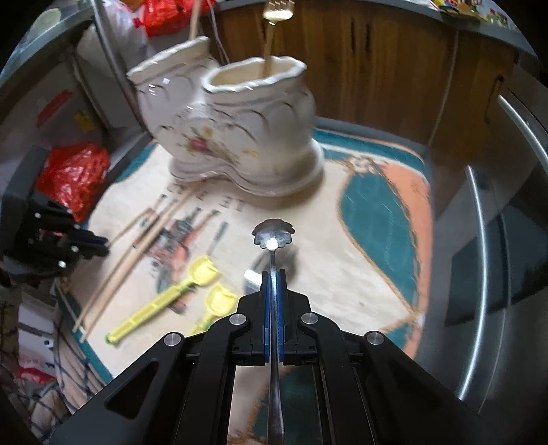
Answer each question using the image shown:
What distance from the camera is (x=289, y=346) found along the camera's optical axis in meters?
0.07

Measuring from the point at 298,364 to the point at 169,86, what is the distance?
0.658 ft

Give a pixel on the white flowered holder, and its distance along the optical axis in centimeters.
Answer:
[239,136], 14.1 centimeters

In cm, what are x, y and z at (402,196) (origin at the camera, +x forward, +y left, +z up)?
(18.6, -13.2, 3.0)

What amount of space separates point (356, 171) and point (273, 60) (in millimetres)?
143

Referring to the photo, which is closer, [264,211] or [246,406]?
[246,406]

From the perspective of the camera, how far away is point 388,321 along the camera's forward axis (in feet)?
0.43

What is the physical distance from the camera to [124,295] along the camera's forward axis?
0.17 meters

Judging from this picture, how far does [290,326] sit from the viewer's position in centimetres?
7.6

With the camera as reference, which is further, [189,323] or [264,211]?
[264,211]

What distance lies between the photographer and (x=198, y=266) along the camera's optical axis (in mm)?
178

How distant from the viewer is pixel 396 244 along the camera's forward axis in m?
0.16

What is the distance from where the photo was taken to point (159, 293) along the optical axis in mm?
168

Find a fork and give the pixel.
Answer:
(274, 20)

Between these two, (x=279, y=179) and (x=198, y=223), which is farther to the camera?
(x=198, y=223)

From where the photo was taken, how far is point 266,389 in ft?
0.39

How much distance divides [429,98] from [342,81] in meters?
0.41

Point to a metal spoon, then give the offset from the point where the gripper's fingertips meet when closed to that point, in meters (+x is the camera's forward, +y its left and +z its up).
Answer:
[273, 236], offset (0.005, 0.002, 0.030)

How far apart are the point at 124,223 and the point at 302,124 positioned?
0.24 meters

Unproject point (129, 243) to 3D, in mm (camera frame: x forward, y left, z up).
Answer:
(204, 169, -21)
